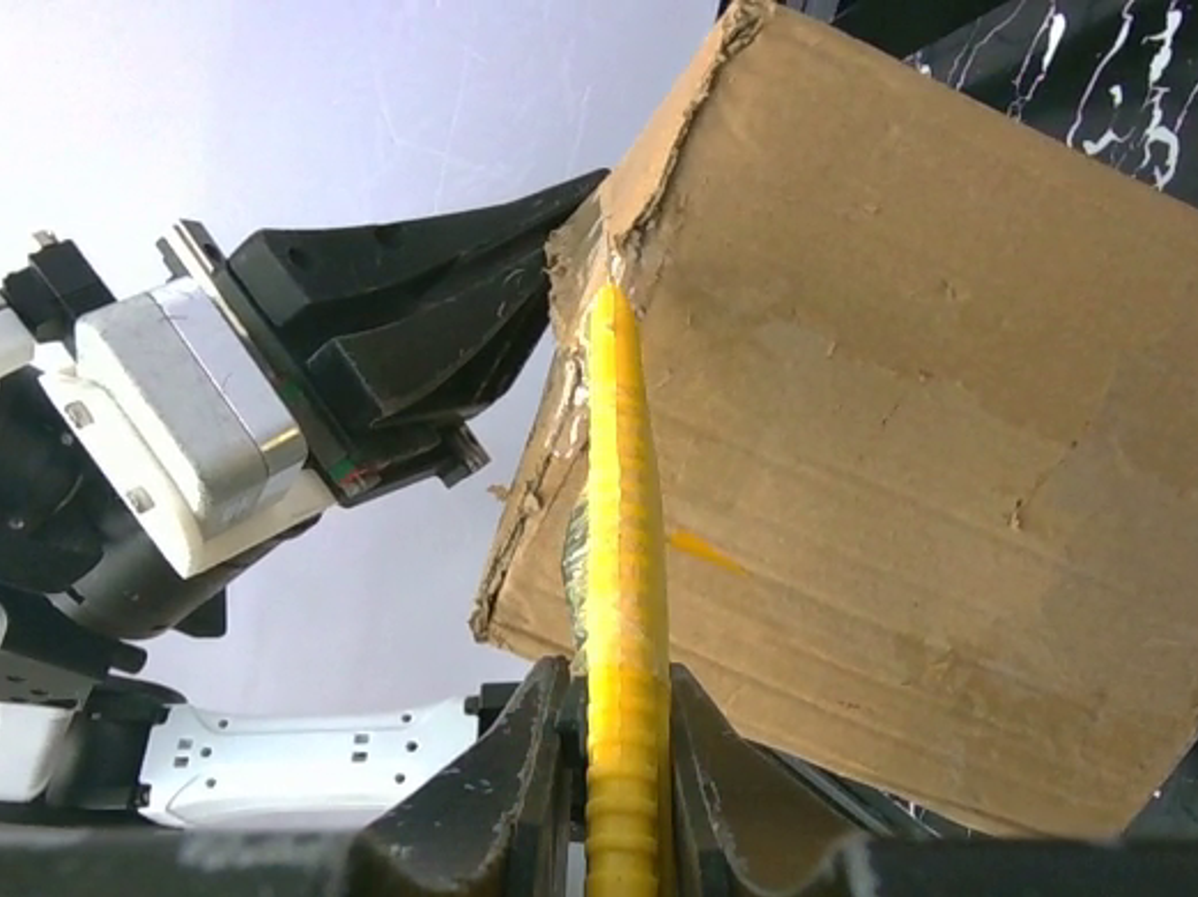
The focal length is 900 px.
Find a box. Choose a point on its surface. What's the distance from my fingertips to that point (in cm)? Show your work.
Where the fingertips would meet: pixel (614, 679), depth ≈ 14.9 cm
Box: pixel (1001, 424), depth ≈ 19.7 cm
Ahead = object depth − fingertip depth = 19.7 − 14.9 = 4.8 cm
Right of the fingertips ≈ 8.4 cm
Down from the fingertips ≈ -5.0 cm
Straight-line distance = √(ahead² + right² + down²) = √(4.8² + 8.4² + (-5.0)²) = 10.9 cm
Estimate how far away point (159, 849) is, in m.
0.03
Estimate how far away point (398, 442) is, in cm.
24.2
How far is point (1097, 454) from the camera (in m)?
0.20
